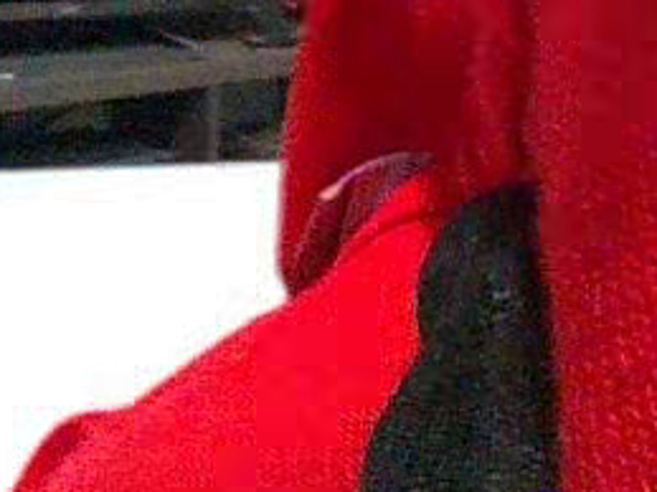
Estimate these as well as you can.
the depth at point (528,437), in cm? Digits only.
6

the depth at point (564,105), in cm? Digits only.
6

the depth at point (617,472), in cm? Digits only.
6

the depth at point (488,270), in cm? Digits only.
7

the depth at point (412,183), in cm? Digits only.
13

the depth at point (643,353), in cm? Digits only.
5

